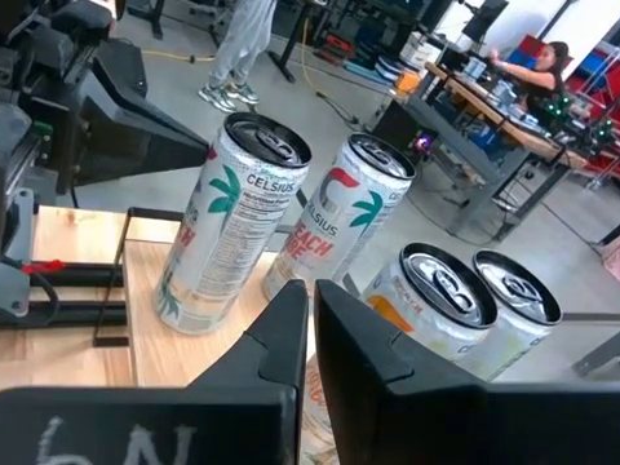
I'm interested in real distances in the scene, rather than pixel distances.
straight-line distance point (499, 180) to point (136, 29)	306.8cm
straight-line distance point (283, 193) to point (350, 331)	16.9cm
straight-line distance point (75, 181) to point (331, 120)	371.1cm
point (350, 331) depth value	7.6cm
